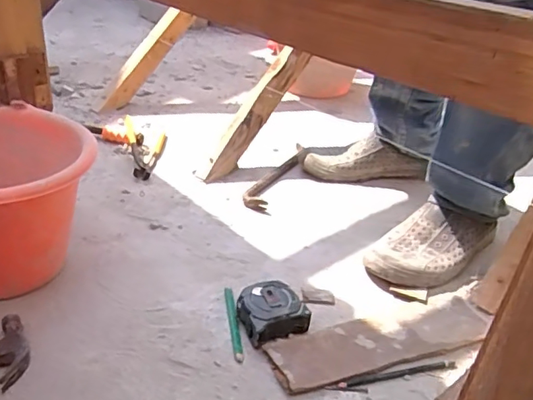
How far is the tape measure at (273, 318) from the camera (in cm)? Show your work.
Edges: (239, 321), (303, 301)
Actual span across the view ≈ 9.0 cm
Span in pixels = √((303 − 239)² + (321 − 301)²) = 67 px
Focal length ≈ 530 px
Distance = focal length × actual span ÷ span in pixels = 530 × 9.0 ÷ 67 = 71.2 cm
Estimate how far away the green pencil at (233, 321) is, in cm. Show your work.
Edges: (227, 287), (240, 363)
Actual span across the view ≈ 10.5 cm
Span in pixels = √((240 − 227)² + (363 − 287)²) = 77 px
Distance = focal length × actual span ÷ span in pixels = 530 × 10.5 ÷ 77 = 72.3 cm
